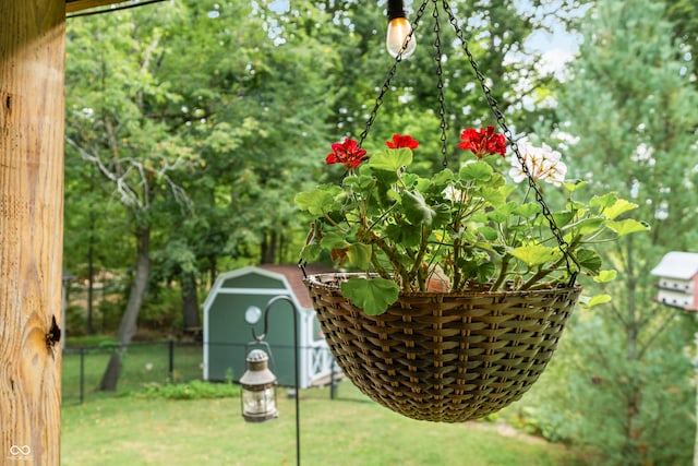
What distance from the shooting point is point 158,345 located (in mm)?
6988

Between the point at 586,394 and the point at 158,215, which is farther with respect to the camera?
the point at 158,215

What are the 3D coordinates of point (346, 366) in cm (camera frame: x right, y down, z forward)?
(0, 16, 65)

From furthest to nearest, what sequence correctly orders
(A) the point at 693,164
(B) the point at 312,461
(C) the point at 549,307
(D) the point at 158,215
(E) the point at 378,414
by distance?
(D) the point at 158,215, (E) the point at 378,414, (B) the point at 312,461, (A) the point at 693,164, (C) the point at 549,307

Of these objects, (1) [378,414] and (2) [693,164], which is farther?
(1) [378,414]

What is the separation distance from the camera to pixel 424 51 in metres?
5.90

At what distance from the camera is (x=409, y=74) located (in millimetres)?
6129

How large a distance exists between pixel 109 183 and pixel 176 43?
5.74 feet

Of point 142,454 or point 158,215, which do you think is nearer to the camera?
point 142,454

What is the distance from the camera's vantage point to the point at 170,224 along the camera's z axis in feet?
21.6

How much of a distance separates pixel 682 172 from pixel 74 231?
7.03 meters

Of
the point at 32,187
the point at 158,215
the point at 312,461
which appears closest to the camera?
the point at 32,187

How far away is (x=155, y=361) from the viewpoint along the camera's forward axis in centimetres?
677

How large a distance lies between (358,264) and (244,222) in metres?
5.44

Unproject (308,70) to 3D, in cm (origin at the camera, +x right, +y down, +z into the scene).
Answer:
(-44, -175, 595)

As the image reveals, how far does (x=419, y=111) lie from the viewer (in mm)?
6379

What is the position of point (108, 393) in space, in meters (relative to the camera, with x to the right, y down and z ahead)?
(-2.63, 1.75, 6.04)

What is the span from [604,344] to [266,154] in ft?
12.7

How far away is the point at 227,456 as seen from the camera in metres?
4.40

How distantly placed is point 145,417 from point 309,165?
9.72ft

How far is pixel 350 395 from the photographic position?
5.77 m

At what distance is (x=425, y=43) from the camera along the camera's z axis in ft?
19.2

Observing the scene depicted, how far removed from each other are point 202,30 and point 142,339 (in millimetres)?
4893
